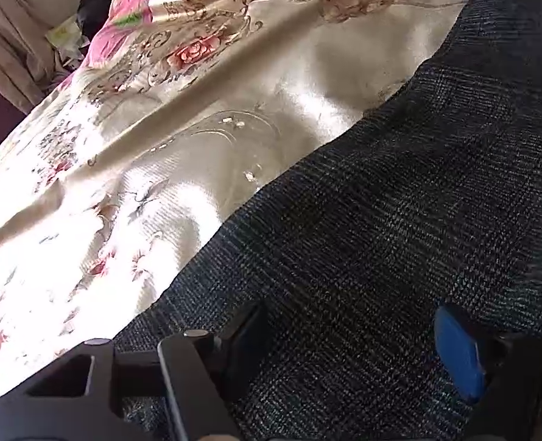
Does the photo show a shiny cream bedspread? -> yep
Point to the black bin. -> There isn't a black bin in this view.
